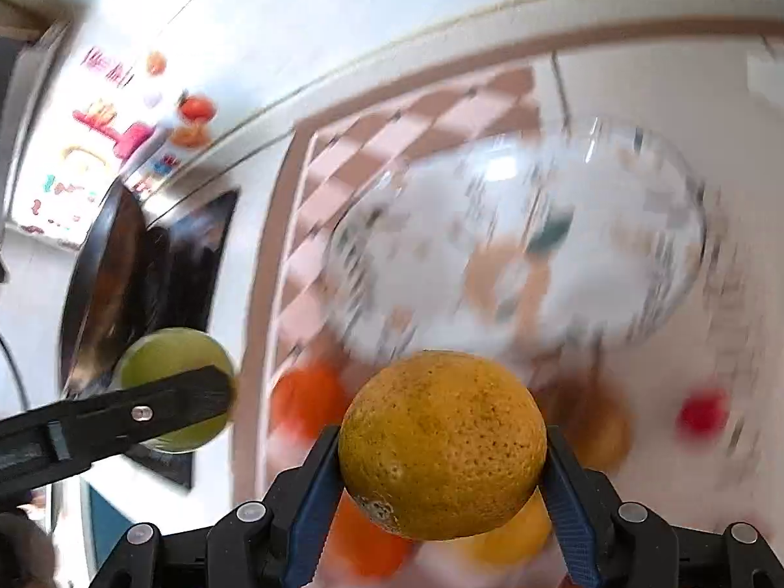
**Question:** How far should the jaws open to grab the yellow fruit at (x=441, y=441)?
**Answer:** 54 millimeters

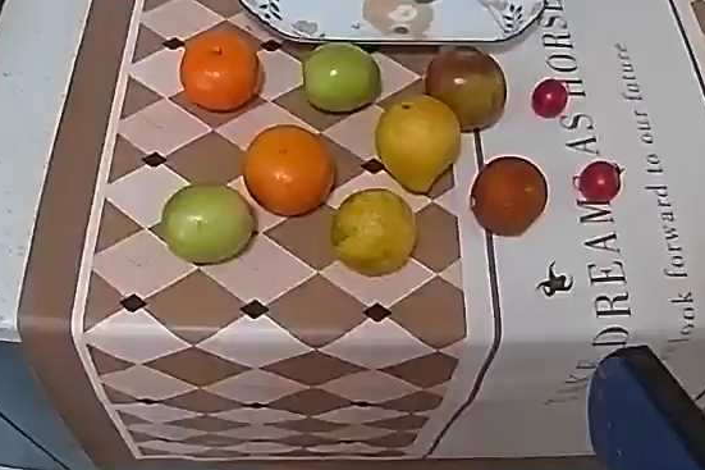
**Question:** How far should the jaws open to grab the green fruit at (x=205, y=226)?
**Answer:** 64 millimeters

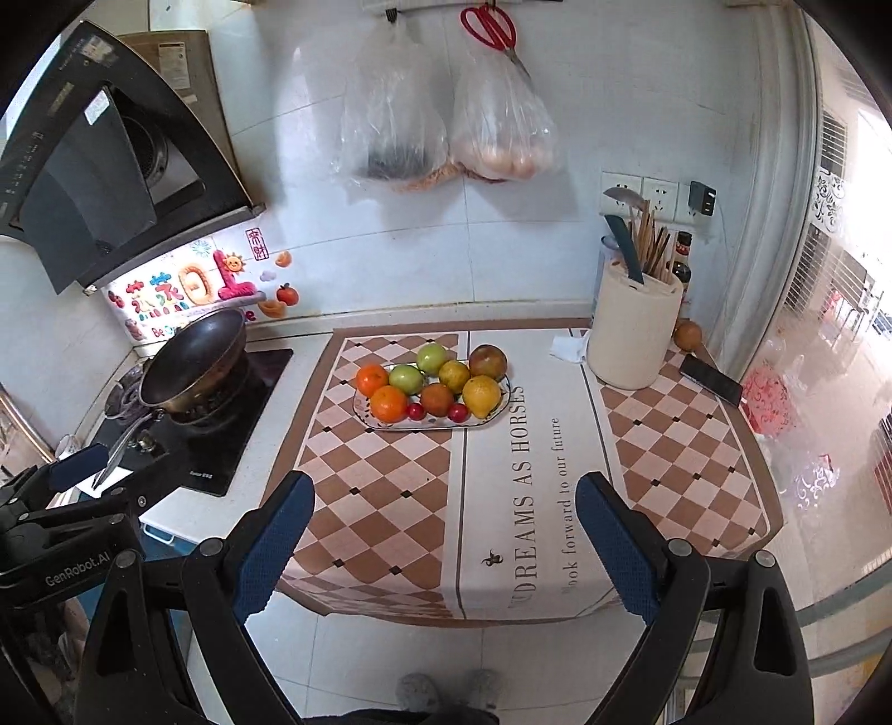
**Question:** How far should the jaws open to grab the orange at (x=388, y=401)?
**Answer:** 62 millimeters

